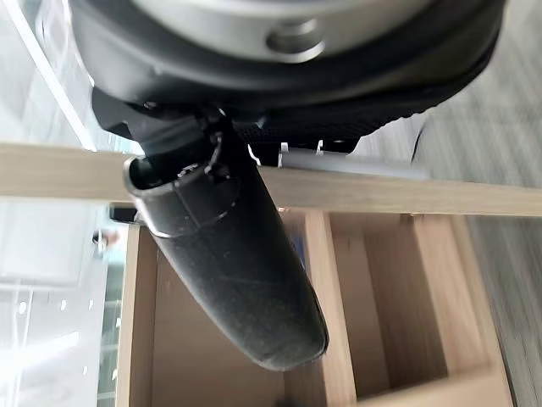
What is the depth value of the spot at (439, 86)?
[A] 4 centimeters [B] 6 centimeters
-> [B] 6 centimeters
camera to the spot at (290, 354) distance pls
[A] 17 centimeters [B] 8 centimeters
-> [B] 8 centimeters
If you stretched a string from the spot at (416, 81) straight to the spot at (290, 354), how long would it be?
[A] 12 centimeters [B] 8 centimeters
-> [B] 8 centimeters
how far apart the spot at (248, 244) and the spot at (439, 86)
[A] 3 centimeters [B] 6 centimeters
-> [B] 6 centimeters
For this image, determine the depth of the spot at (254, 189).
[A] 6 centimeters [B] 4 centimeters
-> [A] 6 centimeters
